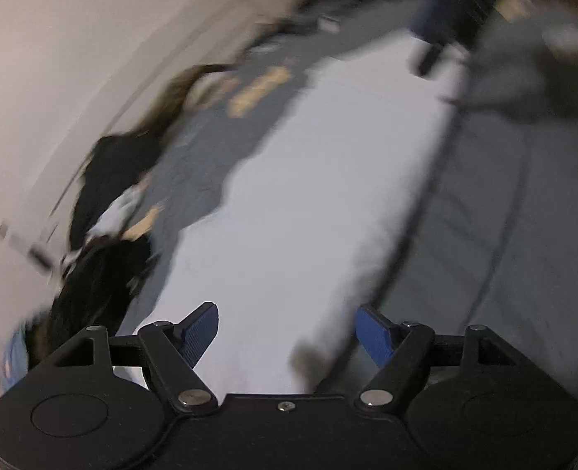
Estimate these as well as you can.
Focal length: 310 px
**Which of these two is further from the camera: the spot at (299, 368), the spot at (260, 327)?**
The spot at (260, 327) is further.

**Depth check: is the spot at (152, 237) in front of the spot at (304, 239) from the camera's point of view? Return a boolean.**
False

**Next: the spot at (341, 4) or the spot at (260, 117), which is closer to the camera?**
The spot at (260, 117), it seems.

